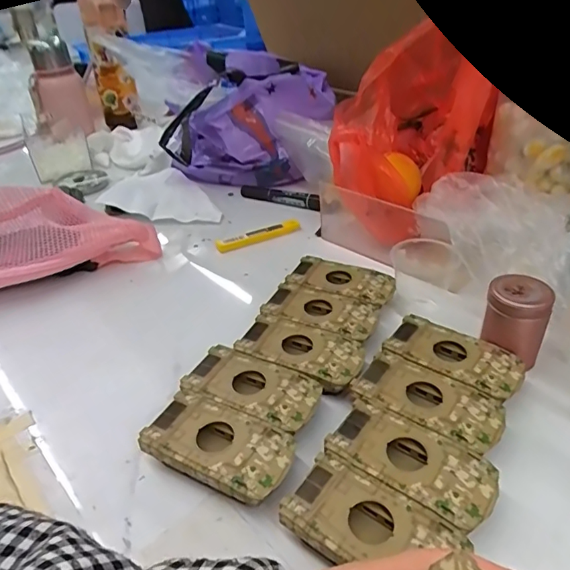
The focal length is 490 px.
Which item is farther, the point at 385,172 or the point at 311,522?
the point at 385,172

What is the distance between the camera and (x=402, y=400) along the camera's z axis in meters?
0.333

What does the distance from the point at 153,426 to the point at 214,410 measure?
41mm

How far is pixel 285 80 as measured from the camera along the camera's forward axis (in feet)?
2.120

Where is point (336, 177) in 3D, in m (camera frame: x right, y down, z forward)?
(0.055, -0.116, 0.527)

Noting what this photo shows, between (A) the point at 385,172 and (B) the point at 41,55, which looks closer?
(A) the point at 385,172

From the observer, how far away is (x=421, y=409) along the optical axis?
1.071 feet

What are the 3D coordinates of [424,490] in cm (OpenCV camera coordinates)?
(7.9, 11.7, 27.7)

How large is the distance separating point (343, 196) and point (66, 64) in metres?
0.617

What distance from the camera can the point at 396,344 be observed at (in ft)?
1.237

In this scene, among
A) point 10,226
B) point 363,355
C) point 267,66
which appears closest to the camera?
point 363,355

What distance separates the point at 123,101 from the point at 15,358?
0.589 m

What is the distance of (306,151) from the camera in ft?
2.068

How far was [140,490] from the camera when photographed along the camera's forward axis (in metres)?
0.314

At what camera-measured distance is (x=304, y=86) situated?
67.1cm

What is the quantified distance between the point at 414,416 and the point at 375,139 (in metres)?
0.307

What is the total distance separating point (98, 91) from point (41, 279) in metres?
0.581

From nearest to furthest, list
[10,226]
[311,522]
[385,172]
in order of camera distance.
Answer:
[311,522], [385,172], [10,226]

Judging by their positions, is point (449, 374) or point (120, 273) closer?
point (449, 374)

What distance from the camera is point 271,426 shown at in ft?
1.055

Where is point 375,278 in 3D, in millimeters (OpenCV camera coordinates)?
(85, -6, 456)

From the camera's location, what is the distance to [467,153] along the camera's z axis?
19.18 inches

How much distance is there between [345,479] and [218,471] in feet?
0.249
